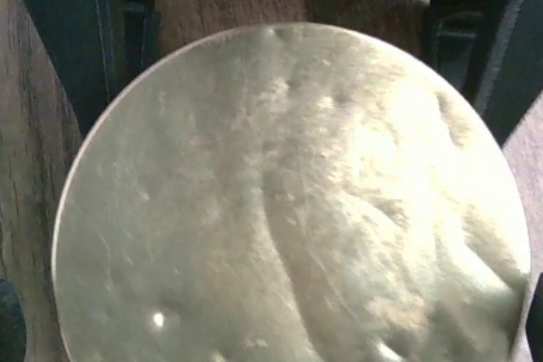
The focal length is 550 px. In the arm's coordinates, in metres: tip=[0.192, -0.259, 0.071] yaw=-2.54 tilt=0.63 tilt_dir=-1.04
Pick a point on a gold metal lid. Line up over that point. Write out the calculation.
Gold metal lid: pixel (291, 249)
Going straight down, the gripper lands at: (277, 314)
Gap right in the image ≈ 0.002 m
Gap up in the image ≈ 0.012 m
Image right, in the arm's axes = (cos(yaw), sin(yaw)) = (cos(-2.54), sin(-2.54)) = (-0.824, -0.566)
Image up, in the arm's axes = (-sin(yaw), cos(yaw)) = (0.566, -0.824)
Move = gap right × image right + gap up × image up = 0.002 × (-0.824, -0.566) + 0.012 × (0.566, -0.824) = (0.005, -0.011) m
New position = tip + move = (0.192, -0.259) + (0.005, -0.011) = (0.197, -0.270) m
Distance to move = √(0.005² + (-0.011)²) = 0.012 m
Lined up before the move (within 0.02 m)? 0.012 < 0.02, so yes
